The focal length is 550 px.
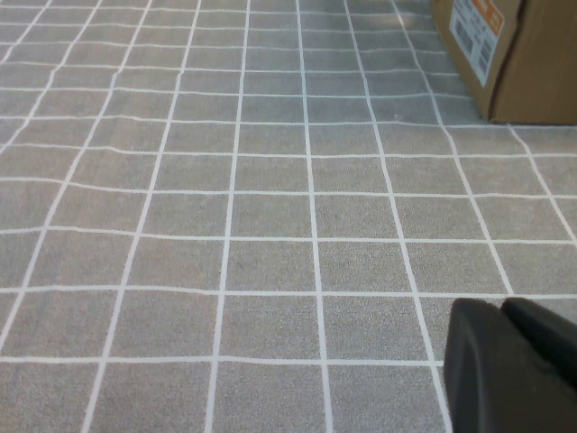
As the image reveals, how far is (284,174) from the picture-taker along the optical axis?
0.345 meters

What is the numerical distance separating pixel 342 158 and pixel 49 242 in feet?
0.603

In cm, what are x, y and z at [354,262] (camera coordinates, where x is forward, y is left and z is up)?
(29.1, -3.7, -1.8)

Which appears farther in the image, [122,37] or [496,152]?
[122,37]

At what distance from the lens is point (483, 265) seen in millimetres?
291

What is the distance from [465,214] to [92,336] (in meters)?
0.214

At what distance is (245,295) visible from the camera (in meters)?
0.272

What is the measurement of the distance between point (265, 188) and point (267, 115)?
3.28 inches

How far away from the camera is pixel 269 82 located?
430 millimetres

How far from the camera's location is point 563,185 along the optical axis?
34.3 cm

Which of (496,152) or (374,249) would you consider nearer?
(374,249)

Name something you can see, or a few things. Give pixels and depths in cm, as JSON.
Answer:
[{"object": "shoe box", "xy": [532, 54], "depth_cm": 35.6}]

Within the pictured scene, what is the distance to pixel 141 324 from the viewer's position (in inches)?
10.15

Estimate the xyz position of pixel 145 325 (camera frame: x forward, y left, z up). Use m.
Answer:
(0.257, 0.066, -0.045)

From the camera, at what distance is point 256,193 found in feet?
1.085

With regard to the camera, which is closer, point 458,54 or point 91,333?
point 91,333

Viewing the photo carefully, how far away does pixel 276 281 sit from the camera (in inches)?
11.00

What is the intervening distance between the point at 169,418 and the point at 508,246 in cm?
19.8
